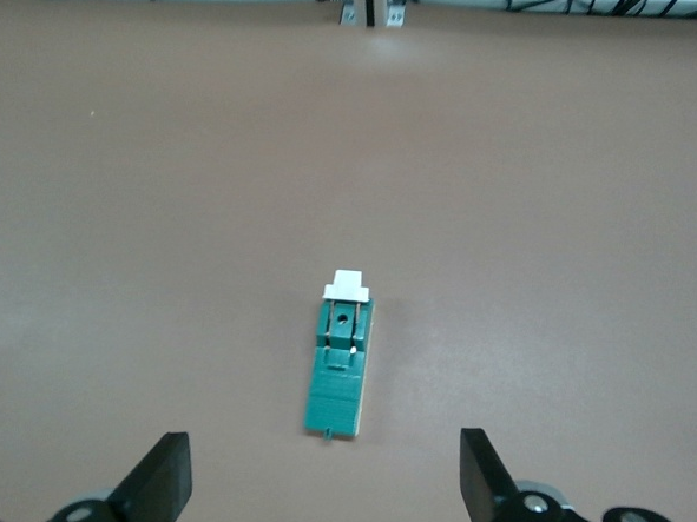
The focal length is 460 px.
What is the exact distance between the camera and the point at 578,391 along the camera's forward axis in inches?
15.30

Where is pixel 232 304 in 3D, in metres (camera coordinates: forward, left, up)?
(0.447, 0.113, -0.043)

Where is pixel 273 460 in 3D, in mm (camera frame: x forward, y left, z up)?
(390, 65, -171)

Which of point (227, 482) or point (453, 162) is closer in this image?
point (227, 482)

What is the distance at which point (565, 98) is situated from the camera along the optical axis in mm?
502

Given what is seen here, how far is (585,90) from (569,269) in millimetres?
219

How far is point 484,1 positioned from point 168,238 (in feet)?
1.567

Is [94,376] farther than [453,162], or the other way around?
[453,162]

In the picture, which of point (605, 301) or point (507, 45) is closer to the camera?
point (605, 301)

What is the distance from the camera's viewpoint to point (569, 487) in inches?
14.25

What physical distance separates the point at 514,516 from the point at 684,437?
0.373m

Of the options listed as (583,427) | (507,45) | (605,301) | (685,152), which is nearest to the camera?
(583,427)

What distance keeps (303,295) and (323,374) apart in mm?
91

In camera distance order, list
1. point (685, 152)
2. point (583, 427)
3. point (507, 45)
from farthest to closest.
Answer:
point (507, 45) → point (685, 152) → point (583, 427)

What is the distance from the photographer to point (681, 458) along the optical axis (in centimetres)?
36.2

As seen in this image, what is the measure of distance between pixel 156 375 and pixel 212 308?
0.080 m

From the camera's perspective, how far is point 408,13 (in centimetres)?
56.8

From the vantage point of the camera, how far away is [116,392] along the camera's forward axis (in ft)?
1.393

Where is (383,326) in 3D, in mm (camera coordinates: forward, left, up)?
(425, -33, -62)

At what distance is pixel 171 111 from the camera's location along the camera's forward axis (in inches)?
21.46

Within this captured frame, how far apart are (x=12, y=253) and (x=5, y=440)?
19.2cm

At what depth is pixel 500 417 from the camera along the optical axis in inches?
15.21

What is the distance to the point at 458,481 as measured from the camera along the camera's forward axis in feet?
1.217
